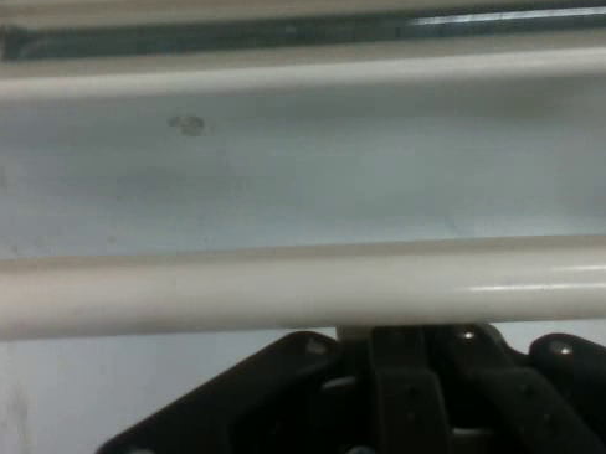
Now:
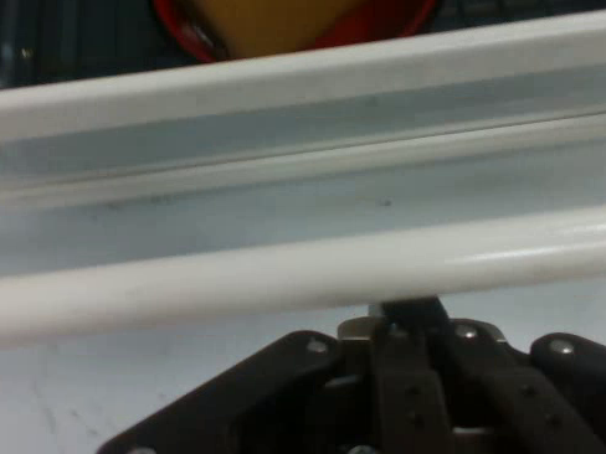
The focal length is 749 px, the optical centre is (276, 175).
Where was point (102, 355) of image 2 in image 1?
[51, 194]
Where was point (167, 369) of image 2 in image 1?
[117, 211]
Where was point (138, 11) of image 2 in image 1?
out of view
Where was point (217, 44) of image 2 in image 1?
out of view
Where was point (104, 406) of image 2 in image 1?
[48, 242]
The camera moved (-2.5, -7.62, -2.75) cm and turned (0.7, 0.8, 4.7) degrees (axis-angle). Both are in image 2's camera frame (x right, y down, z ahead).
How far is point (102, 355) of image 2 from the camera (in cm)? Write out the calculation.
Match in image 1: (51, 194)
Lens distortion: small
With the camera's turn undone = (51, 194) rotated by (-0.7, -0.8, -4.7) degrees = (42, 222)
Shift in y = 222 - 355 = -133 px
Pixels from centre = 222 - 175 = 47 px
Depth = (focal length * move down - pixels from centre * move ahead) / shift = (749 * (-7.62) - 47 * (-2.75)) / (-133) = (-5707.38 - (-129.25)) / (-133) = -5578.13 / (-133) = 41.9 cm
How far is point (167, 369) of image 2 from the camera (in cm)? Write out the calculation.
Match in image 1: (117, 211)
Lens distortion: small
With the camera's turn undone = (117, 211) rotated by (-0.7, -0.8, -4.7) degrees = (110, 234)
Shift in y = 234 - 369 = -135 px
Pixels from centre = 234 - 175 = 59 px
Depth = (focal length * move down - pixels from centre * move ahead) / shift = (749 * (-7.62) - 59 * (-2.75)) / (-135) = (-5707.38 - (-162.25)) / (-135) = -5545.13 / (-135) = 41.1 cm
